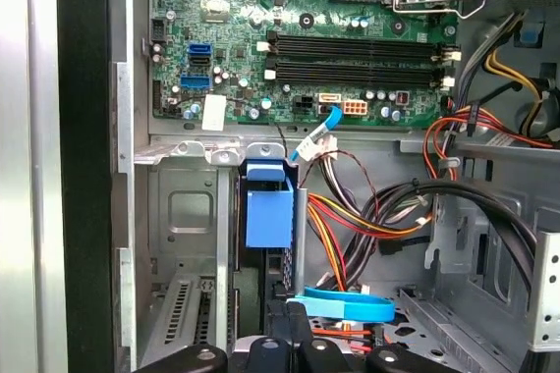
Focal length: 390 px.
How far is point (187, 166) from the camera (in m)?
0.33
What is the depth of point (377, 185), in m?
0.34
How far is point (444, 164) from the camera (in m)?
0.30
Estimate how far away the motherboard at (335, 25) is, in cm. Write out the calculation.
Physical size ≈ 24.4 cm
Edges: (152, 22), (456, 28)
Size in pixels = √((456 - 152)² + (28 - 22)²) = 304 px
Depth = focal length · physical size / size in pixels = 390 · 24.4 / 304 = 31.3 cm
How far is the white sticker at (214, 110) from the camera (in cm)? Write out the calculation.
Physical size ≈ 2.3 cm
Edges: (212, 129), (216, 95)
Size in pixels = √((216 - 212)² + (129 - 95)²) = 34 px
Depth = focal length · physical size / size in pixels = 390 · 2.3 / 34 = 26.4 cm
